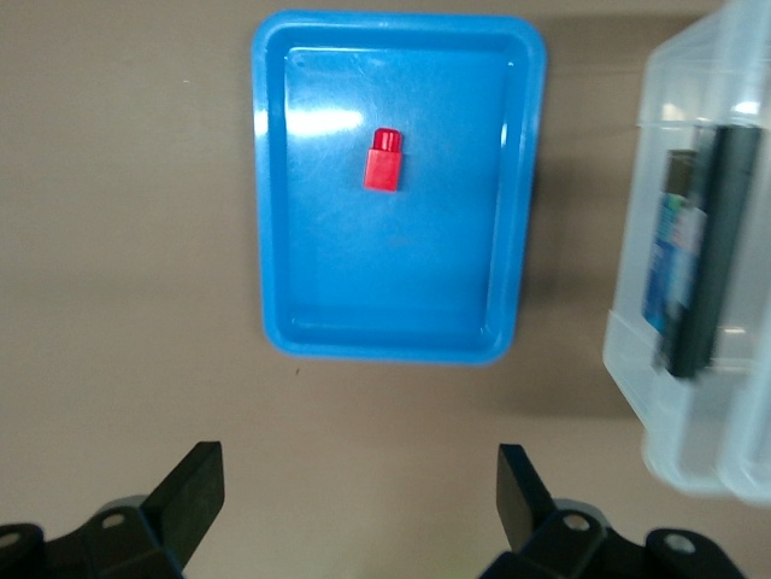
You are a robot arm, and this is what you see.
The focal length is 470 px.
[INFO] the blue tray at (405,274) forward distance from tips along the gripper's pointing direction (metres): 0.346
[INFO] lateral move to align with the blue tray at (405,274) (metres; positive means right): 0.027
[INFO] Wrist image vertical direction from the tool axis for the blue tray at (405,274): up
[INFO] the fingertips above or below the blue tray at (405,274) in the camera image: below
